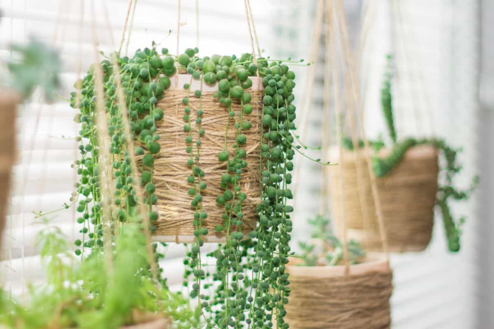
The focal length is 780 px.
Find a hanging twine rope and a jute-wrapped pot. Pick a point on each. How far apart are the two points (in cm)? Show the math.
Hanging twine rope: pixel (326, 116), depth ≈ 73.0 cm
Jute-wrapped pot: pixel (209, 161), depth ≈ 52.2 cm
Offset across the image ≈ 10.9 cm
Depth offset = 73.0 - 52.2 = 20.8 cm
Distance = √(offset across the image² + depth offset²) = √(10.9² + 20.8²) = 23.5 cm
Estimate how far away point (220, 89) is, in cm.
51.8
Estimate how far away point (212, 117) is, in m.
0.52
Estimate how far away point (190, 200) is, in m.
0.52
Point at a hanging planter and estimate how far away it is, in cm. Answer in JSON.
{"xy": [399, 186], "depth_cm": 74.2}
